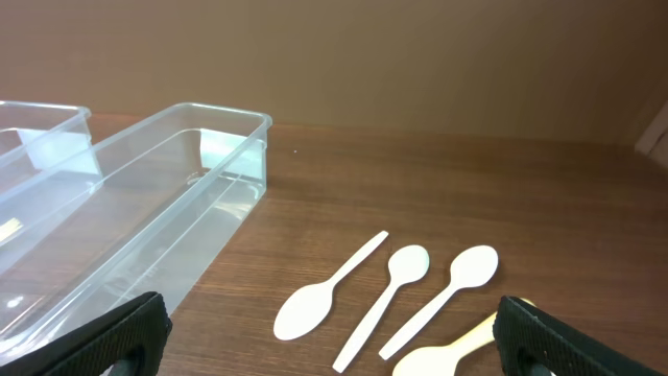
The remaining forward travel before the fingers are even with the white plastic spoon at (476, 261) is 20.9 cm.
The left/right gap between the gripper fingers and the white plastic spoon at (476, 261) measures 14.6 cm to the right.
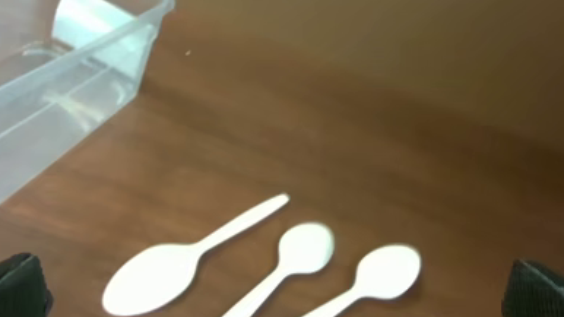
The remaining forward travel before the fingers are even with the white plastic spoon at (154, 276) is 14.9 cm.
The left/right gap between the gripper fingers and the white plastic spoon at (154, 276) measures 7.5 cm to the left.
